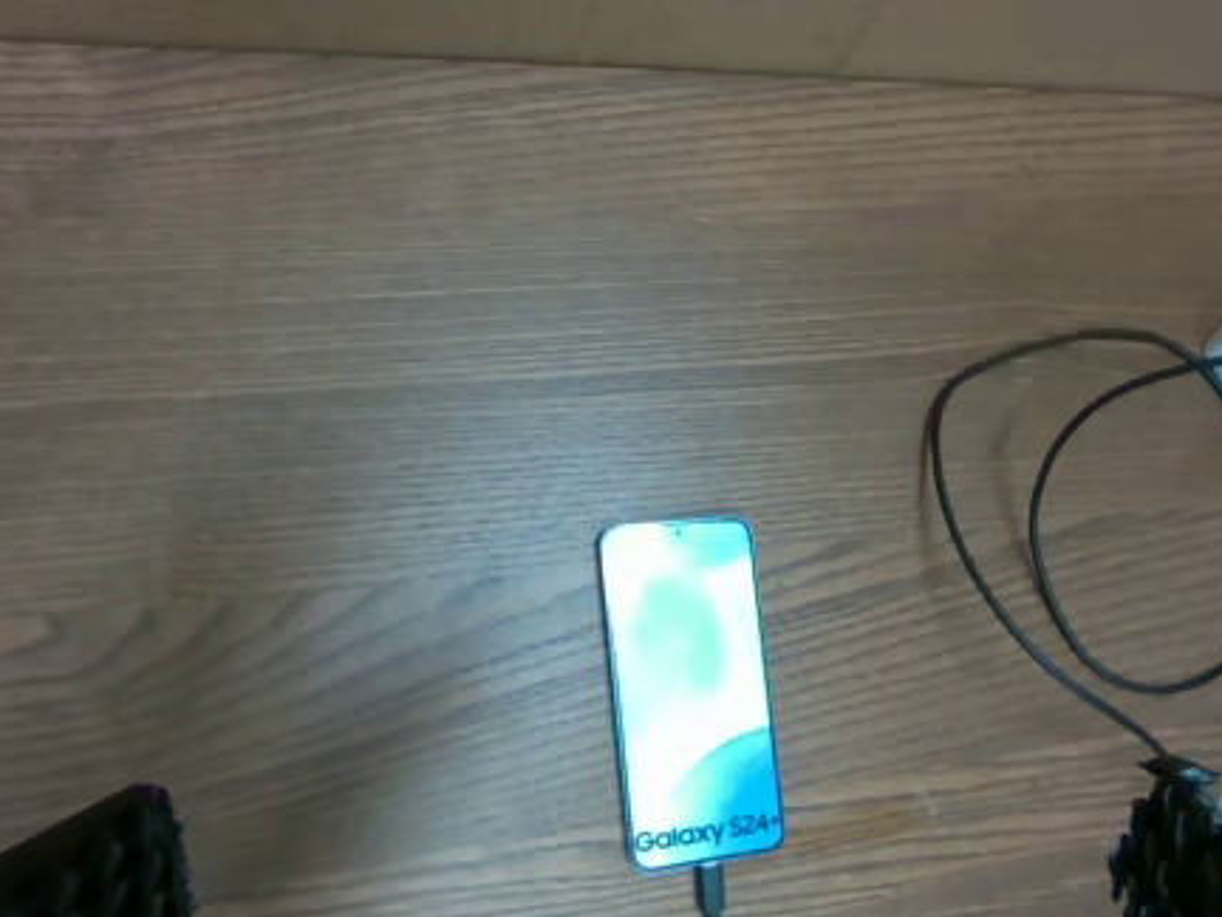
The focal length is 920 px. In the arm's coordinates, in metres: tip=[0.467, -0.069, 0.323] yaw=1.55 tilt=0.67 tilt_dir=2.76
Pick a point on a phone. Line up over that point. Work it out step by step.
Phone: at (677, 564)
Where the gripper would land: (421, 699)
Offset right in the image ≈ 0.115 m
Offset up in the image ≈ 0.063 m
Image right, in the arm's axes = (cos(yaw), sin(yaw)) = (cos(1.55), sin(1.55)) = (0.021, 1.000)
Image up, in the arm's axes = (-sin(yaw), cos(yaw)) = (-1.000, 0.021)
Move = offset right × image right + offset up × image up = 0.115 × (0.021, 1.000) + 0.063 × (-1.000, 0.021) = (-0.061, 0.116) m
New position = tip + move = (0.467, -0.069) + (-0.061, 0.116) = (0.406, 0.047) m
Length of the move = √((-0.061)² + 0.116²) = 0.131 m
Lined up before moving (within 0.02 m)? 0.131 ≥ 0.02, so no
